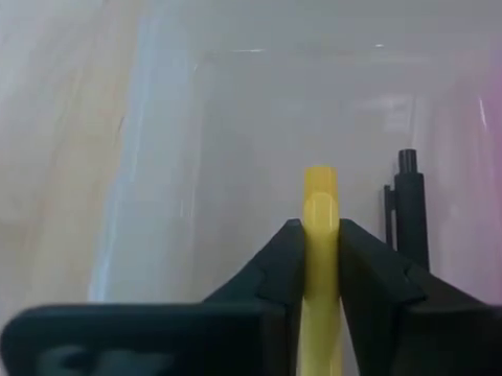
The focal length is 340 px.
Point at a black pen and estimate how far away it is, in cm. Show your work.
Position in the image: (409, 209)
Edge pixels: (385, 211), (424, 208)
Span in pixels = sqrt((424 - 385)**2 + (211 - 208)**2) = 39 px
True span ~ 1.4 cm
Depth = focal length * true span / span in pixels = 340 * 1.4 / 39 = 12.2 cm
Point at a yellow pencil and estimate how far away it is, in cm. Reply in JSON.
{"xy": [319, 209], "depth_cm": 9.9}
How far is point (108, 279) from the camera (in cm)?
12.6
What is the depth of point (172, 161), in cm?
13.9
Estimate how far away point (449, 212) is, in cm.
13.0
